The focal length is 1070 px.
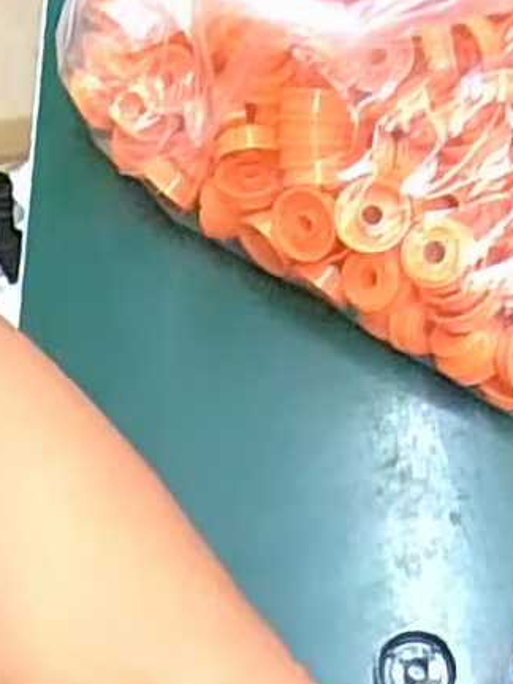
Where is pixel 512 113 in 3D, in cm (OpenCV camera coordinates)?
(8.3, -7.5, 34.8)

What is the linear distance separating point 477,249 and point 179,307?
14.6cm

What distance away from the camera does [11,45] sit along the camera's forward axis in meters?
1.659

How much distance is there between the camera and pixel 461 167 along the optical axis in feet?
1.146

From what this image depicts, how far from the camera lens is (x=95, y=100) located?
418 mm

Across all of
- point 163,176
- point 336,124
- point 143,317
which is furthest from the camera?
point 143,317

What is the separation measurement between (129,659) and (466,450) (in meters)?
0.146

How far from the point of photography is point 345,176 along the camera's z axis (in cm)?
35.7

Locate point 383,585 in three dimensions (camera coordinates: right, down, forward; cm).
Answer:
(4.2, 8.1, 35.4)

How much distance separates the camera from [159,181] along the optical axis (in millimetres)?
408

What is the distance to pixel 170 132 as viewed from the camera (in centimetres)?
39.6

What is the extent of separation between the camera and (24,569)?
298mm

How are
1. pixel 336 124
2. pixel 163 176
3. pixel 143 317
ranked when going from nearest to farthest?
pixel 336 124, pixel 163 176, pixel 143 317

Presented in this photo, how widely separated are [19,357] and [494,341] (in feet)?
0.512

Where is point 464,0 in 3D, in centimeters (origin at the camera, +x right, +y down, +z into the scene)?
(6.8, -11.2, 35.1)

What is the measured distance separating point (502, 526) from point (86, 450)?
14.2cm

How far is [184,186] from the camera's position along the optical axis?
1.325 ft

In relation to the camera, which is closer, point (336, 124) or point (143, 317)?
point (336, 124)

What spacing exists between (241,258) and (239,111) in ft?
0.200

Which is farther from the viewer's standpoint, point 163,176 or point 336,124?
point 163,176

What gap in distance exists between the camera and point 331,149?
0.361 metres

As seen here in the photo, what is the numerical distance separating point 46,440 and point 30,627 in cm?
6.0
